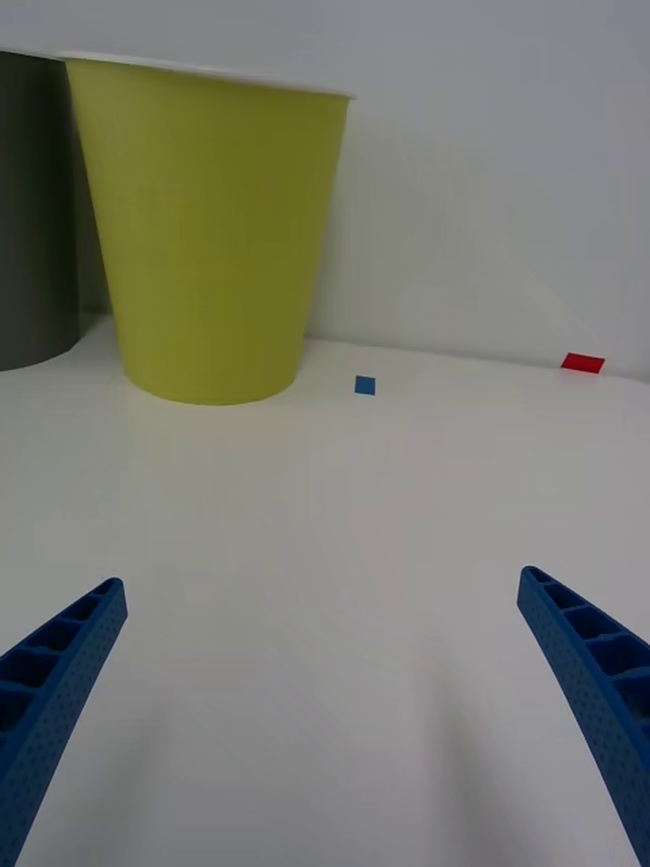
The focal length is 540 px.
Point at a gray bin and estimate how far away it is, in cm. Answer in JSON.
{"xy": [39, 308], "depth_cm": 44.4}
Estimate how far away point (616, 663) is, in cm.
11.0
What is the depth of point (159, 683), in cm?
22.4
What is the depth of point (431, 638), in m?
0.259
